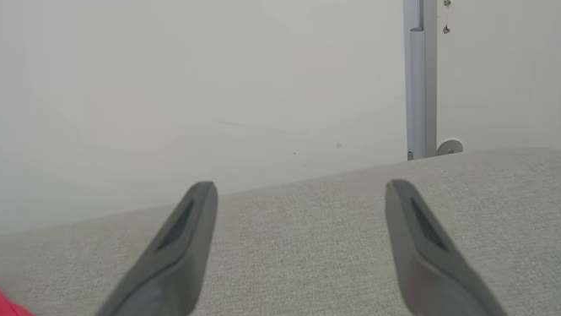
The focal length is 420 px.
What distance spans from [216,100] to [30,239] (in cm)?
25.7

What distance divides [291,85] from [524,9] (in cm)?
35.7

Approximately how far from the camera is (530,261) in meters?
0.294

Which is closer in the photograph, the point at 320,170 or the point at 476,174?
the point at 476,174

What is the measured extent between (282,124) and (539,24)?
0.407 meters

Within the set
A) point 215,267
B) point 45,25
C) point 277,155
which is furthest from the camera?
point 277,155

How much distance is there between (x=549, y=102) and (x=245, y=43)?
0.495 m

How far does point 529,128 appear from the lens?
664mm

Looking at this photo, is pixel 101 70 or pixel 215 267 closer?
pixel 215 267

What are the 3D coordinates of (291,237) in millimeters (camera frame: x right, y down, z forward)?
(9, 66, 353)

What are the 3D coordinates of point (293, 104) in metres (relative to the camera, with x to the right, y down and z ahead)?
(0.017, -0.073, 0.560)

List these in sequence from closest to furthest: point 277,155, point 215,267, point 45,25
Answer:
point 215,267
point 45,25
point 277,155

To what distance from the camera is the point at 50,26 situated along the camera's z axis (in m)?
0.480

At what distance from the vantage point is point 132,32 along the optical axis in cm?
49.3

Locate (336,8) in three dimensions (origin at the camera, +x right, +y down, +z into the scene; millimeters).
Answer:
(69, -185, 502)

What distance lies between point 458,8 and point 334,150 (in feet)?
0.872

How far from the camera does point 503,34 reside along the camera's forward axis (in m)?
0.585

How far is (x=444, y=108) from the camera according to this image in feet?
2.076

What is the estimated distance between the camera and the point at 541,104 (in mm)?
645

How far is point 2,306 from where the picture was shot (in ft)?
1.002

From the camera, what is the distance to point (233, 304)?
0.974 feet

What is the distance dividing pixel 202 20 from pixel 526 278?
41.9cm

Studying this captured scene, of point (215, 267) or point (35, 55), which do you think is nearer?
point (215, 267)
